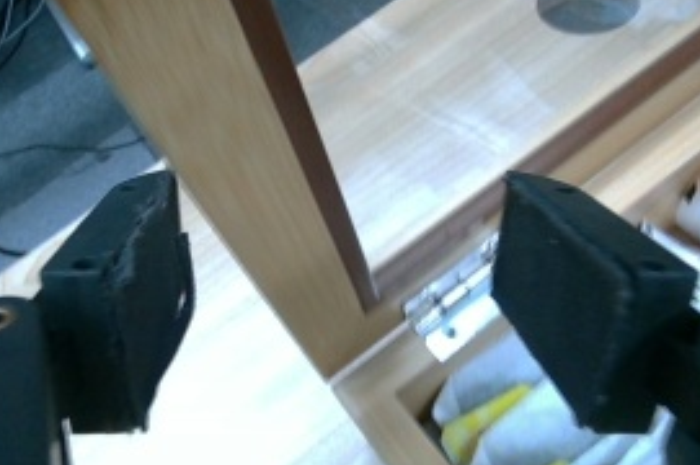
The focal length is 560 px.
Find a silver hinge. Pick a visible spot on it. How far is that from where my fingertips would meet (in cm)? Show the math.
Where the fingertips would meet: pixel (351, 237), depth ≈ 11.2 cm
Silver hinge: pixel (453, 311), depth ≈ 15.3 cm
Forward = object depth − fingertip depth = 15.3 − 11.2 = 4.1 cm
Right of the fingertips ≈ 3.1 cm
Down from the fingertips ≈ 2.1 cm
Distance = √(forward² + right² + down²) = √(4.1² + 3.1² + 2.1²) = 5.6 cm
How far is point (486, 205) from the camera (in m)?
0.150
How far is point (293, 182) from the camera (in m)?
0.116
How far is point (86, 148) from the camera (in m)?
1.320
